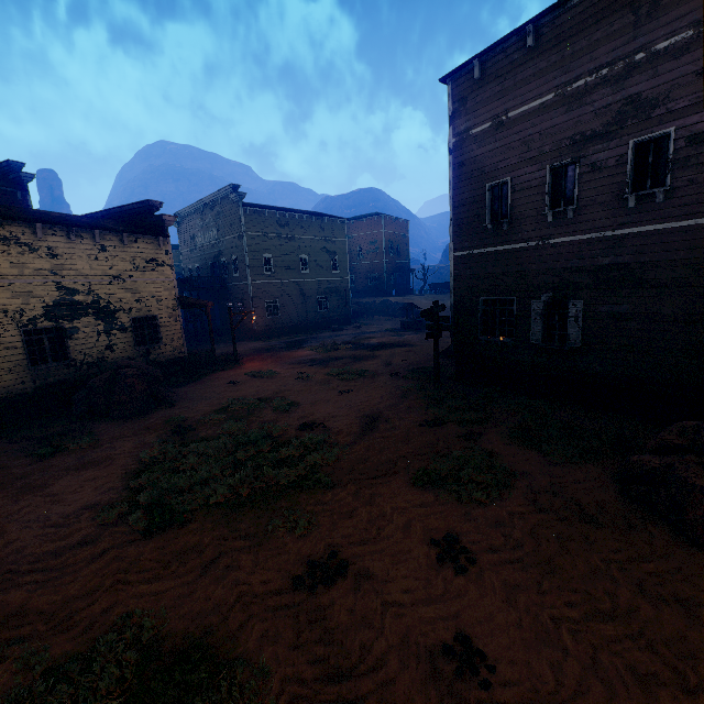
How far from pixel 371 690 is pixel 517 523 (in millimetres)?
3404

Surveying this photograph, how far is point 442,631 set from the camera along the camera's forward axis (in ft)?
13.3

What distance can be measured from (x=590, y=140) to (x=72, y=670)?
1437 centimetres

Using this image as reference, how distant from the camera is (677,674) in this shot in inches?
138

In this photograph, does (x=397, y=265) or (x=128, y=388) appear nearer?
(x=128, y=388)

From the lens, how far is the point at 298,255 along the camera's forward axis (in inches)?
1309

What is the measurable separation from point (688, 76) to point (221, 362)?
2146 centimetres

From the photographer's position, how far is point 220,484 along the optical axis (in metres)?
7.66

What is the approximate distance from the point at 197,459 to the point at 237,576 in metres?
4.40

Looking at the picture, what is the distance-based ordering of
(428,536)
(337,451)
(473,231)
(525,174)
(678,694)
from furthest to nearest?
(473,231) > (525,174) > (337,451) > (428,536) > (678,694)

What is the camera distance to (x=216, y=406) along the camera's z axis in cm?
1326

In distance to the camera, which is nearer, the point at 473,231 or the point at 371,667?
the point at 371,667

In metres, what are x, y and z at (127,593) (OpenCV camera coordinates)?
(-3.17, 3.40, 4.95)

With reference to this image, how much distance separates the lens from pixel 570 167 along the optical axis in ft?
33.1

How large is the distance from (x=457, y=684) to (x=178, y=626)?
3.34m

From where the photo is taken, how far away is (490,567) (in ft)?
16.3

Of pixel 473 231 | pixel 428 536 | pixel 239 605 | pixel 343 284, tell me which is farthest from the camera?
pixel 343 284

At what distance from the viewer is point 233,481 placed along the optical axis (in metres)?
7.30

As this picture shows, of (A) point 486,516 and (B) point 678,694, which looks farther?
(A) point 486,516

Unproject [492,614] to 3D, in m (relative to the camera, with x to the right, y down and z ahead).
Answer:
(1.69, 3.17, 4.25)

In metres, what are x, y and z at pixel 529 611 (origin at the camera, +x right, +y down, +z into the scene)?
(2.15, 3.13, 4.26)

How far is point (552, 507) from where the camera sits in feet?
20.1

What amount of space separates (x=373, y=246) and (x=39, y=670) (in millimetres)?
49540
